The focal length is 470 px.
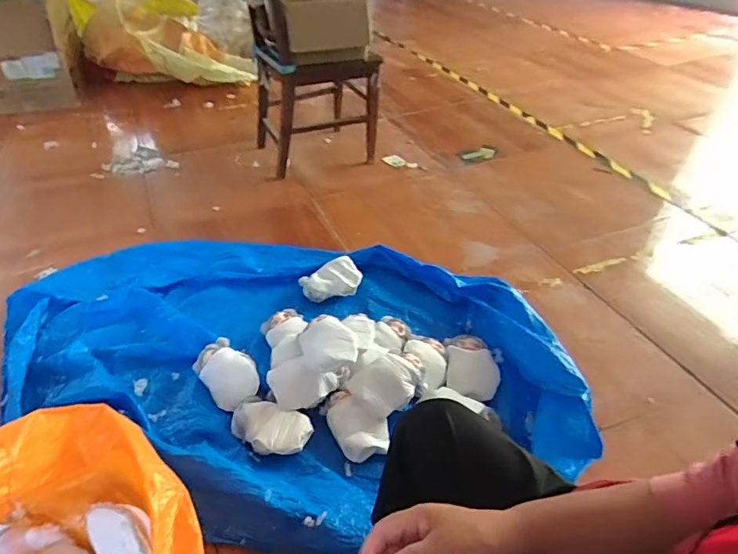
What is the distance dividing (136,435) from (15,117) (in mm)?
2237

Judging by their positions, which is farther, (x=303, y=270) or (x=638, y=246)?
(x=638, y=246)

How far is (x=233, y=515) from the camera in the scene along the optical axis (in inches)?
32.62

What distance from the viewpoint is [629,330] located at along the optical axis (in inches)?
53.51

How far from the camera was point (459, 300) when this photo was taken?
4.457ft

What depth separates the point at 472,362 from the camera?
1173mm

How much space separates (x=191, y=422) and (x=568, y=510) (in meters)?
0.82

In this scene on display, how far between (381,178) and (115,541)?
152.9cm

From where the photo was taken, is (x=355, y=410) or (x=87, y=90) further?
(x=87, y=90)

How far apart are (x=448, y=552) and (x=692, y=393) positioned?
3.554ft

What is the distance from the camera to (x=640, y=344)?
132.4cm

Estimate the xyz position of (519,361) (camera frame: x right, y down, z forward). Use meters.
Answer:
(0.345, 0.201, 1.135)

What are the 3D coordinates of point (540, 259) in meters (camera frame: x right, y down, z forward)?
(0.528, -0.047, 1.566)

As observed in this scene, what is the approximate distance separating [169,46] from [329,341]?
6.357ft

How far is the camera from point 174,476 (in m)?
0.69

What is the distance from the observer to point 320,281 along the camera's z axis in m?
1.34

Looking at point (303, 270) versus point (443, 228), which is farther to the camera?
point (443, 228)

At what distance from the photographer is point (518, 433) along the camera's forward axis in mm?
1055

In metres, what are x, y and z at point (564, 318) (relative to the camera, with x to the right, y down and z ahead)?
(0.529, 0.120, 1.367)

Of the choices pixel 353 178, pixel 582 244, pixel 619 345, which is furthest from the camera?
pixel 353 178

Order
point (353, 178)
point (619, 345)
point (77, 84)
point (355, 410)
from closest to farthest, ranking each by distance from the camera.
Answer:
point (355, 410) < point (619, 345) < point (353, 178) < point (77, 84)

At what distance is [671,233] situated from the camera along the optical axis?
1.71m

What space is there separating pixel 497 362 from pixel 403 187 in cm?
91.5
